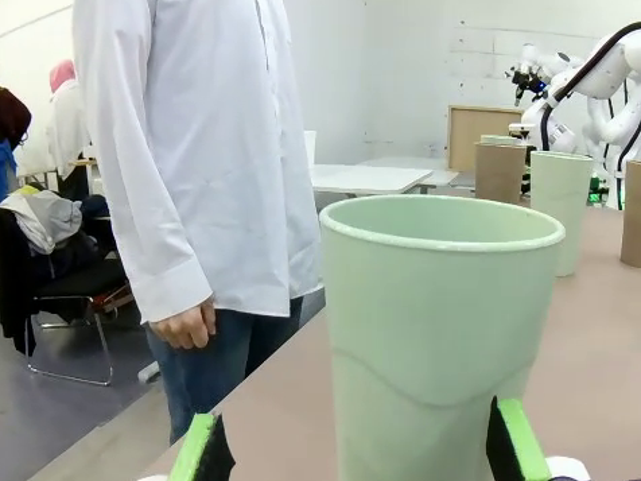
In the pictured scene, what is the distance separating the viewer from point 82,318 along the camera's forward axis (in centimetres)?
251.2

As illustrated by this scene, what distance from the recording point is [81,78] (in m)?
0.583

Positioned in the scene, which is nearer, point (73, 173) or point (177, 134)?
point (177, 134)

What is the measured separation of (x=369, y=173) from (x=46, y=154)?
4.191 m

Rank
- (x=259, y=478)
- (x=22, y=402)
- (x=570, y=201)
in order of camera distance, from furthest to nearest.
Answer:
(x=22, y=402) → (x=570, y=201) → (x=259, y=478)

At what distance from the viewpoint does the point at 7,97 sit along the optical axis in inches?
117.50

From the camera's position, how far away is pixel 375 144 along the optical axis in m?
3.893

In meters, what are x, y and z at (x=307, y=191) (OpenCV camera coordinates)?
(-0.021, -0.082, 0.824)

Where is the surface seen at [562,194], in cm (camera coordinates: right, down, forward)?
(30.7, -6.2, 57.0)

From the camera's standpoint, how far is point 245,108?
65.8 centimetres

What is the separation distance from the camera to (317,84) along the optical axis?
2.813 m

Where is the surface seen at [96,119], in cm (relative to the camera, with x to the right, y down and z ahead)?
(-28.3, -15.8, 56.5)

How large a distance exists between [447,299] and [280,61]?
0.716 metres

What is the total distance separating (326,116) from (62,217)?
5.493ft

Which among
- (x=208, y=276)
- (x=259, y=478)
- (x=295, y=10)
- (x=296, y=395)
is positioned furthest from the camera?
(x=295, y=10)

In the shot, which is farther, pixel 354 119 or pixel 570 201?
pixel 354 119

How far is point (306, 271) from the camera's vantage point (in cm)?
82.4

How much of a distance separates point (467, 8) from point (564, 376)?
3732mm

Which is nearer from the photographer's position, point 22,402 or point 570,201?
point 570,201

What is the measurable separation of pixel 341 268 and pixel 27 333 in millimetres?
2371

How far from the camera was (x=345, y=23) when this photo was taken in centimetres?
317.4

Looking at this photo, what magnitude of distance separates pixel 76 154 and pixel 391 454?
4.517m

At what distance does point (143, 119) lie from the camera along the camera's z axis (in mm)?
592
